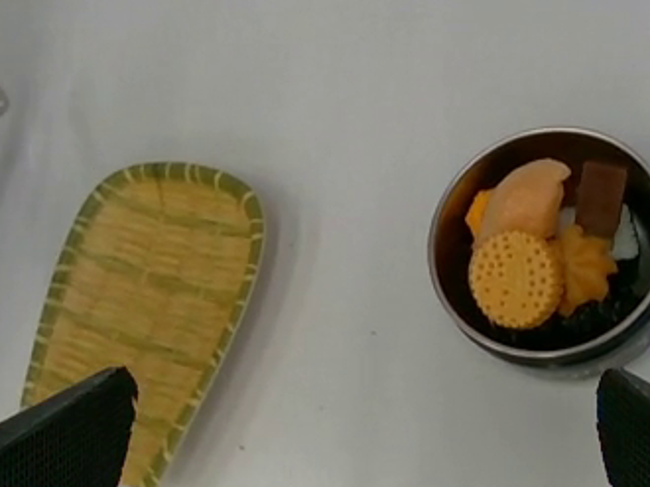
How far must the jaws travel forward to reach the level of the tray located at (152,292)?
about 25.1 cm
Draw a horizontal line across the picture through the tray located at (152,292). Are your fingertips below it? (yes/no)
yes
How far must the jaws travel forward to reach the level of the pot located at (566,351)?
about 11.3 cm
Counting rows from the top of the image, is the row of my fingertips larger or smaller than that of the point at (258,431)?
smaller
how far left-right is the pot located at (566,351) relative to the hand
right: 8.8 cm
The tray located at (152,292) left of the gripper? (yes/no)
yes
